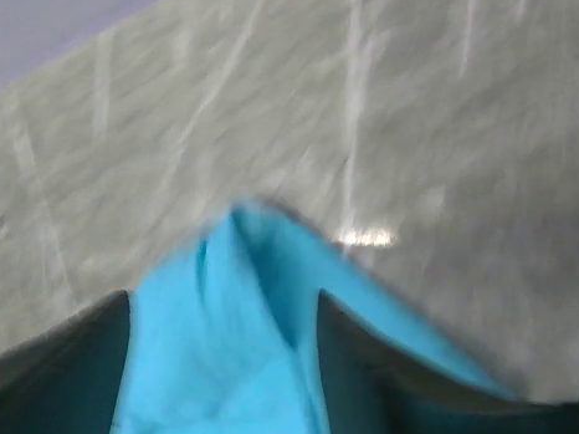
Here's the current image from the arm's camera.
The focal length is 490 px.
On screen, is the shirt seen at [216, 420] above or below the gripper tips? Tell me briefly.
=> In the image, the shirt seen at [216, 420] is below the gripper tips.
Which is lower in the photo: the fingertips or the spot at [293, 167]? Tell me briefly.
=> In the photo, the fingertips appear lower than the spot at [293, 167].
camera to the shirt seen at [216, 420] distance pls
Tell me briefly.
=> In camera coordinates, the shirt seen at [216, 420] has a depth of 255 mm.
